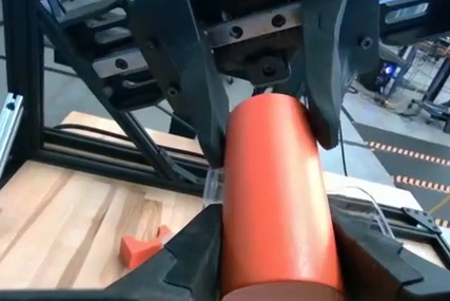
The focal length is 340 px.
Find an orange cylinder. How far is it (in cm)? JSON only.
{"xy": [280, 270], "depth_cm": 7.4}
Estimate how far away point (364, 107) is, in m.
4.315
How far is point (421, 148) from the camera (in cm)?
364.1
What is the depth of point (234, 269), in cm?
7.8
